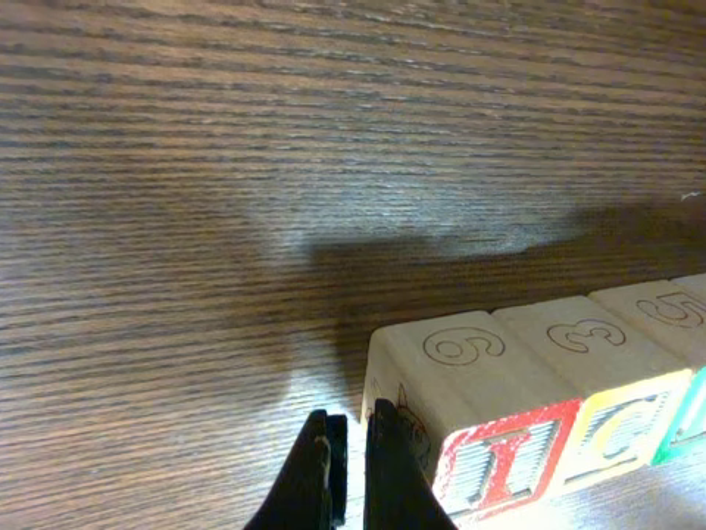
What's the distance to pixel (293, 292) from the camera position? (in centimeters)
Approximately 9.2 centimeters.

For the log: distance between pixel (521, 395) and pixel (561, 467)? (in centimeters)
Close to 2.4 centimeters.

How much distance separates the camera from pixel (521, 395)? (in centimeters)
Somewhere near 8.8 centimeters.

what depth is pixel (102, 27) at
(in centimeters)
It's 6.2 centimeters away.

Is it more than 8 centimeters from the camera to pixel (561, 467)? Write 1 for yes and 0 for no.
1

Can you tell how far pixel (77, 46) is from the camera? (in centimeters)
Maybe 6.2 centimeters.

